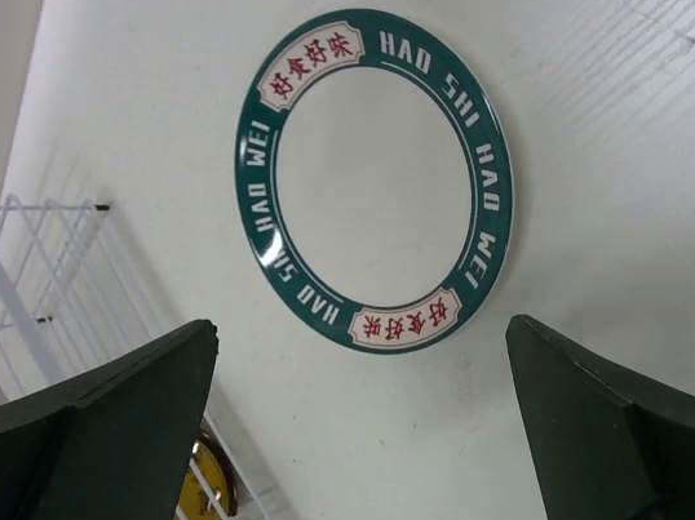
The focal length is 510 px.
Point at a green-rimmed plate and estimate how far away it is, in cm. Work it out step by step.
Pixel: (376, 182)
Opposite edges: (374, 9), (374, 351)
Size in the image = 351 - 9 = 342 px
True size ≈ 18.0 cm
Distance = focal length * true size / size in the image = 510 * 18.0 / 342 = 26.8 cm
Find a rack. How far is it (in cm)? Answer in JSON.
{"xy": [29, 272], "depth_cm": 59.7}
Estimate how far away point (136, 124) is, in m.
0.399
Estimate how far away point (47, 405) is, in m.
0.085
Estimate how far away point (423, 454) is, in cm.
31.3
